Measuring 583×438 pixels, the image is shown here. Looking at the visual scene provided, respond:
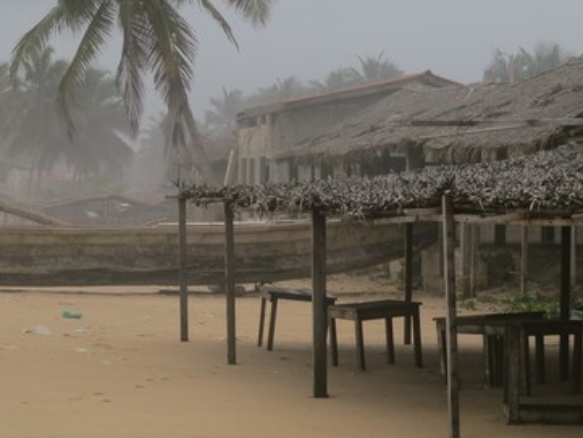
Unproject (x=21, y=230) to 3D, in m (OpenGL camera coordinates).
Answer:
(-4.65, -0.19, -22.89)

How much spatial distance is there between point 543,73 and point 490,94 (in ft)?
4.24

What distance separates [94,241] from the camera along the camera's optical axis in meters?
23.0

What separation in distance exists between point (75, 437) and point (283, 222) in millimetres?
14690

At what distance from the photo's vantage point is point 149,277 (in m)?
23.3

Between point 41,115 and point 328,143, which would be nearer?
point 328,143

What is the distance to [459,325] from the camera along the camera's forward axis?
462 inches

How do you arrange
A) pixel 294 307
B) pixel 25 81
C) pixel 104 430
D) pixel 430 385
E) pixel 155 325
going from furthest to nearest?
pixel 25 81
pixel 294 307
pixel 155 325
pixel 430 385
pixel 104 430

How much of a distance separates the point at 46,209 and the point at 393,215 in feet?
104

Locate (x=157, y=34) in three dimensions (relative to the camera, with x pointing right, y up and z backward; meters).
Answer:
(-3.09, 4.25, -30.28)

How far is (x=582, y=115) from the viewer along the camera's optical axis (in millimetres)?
19308

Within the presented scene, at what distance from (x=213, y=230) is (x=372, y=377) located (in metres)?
9.11

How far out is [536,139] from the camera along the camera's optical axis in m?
19.2

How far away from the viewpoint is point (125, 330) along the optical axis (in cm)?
1769

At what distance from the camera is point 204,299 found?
75.7 ft

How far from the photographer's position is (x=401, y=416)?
11.0m

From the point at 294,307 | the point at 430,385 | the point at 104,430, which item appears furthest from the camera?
the point at 294,307

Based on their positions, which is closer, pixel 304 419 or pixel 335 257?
pixel 304 419

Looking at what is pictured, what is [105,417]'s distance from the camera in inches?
420

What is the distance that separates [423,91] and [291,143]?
4.60 metres

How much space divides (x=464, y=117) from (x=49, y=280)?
26.0 ft

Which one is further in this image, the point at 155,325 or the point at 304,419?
the point at 155,325

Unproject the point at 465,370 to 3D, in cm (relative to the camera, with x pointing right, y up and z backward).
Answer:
(184, -160, -1394)
